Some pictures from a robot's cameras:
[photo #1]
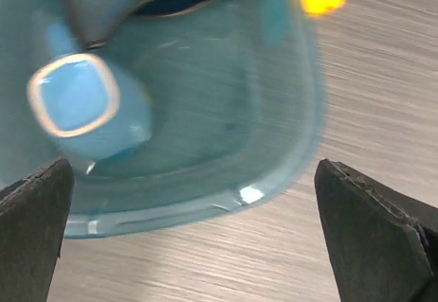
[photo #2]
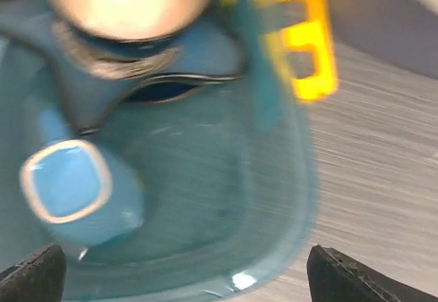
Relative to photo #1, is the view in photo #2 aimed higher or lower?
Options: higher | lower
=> higher
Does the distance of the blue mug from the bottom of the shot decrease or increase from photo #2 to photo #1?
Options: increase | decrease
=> increase
